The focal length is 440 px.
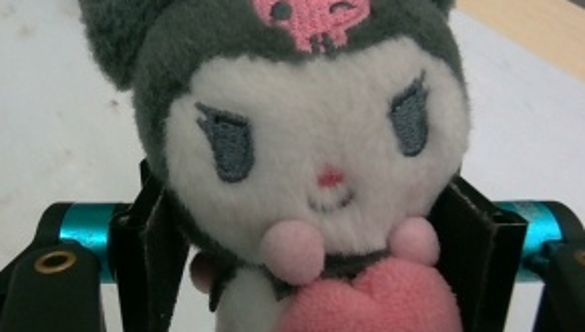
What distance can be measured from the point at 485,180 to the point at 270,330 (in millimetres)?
248

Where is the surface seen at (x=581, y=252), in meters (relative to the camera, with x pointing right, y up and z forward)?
(0.045, -0.014, 0.073)

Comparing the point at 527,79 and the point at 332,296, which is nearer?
the point at 332,296

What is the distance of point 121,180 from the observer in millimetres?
290

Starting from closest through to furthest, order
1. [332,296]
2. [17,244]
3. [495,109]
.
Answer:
[332,296]
[17,244]
[495,109]

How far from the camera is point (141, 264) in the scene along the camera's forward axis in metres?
0.072

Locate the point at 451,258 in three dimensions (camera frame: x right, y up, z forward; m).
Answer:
(0.029, -0.017, 0.084)

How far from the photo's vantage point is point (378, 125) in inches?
2.66

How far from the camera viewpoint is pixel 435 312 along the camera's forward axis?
2.62 inches

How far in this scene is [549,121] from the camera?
0.985 ft

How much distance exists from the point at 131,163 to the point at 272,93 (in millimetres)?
256

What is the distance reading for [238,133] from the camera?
0.065m

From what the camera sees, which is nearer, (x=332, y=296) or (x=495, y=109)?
(x=332, y=296)

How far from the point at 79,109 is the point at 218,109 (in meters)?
0.298

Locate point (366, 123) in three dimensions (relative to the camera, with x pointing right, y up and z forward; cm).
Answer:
(1.1, 0.6, 6.7)

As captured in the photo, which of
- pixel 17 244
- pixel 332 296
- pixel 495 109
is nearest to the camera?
pixel 332 296

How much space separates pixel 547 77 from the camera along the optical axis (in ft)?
1.038

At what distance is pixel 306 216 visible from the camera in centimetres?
6.7

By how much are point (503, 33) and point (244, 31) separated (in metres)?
0.351

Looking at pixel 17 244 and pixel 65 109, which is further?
pixel 65 109

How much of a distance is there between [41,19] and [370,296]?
0.408 metres

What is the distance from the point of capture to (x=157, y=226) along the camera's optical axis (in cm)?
7.7

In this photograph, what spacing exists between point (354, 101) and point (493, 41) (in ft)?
1.018
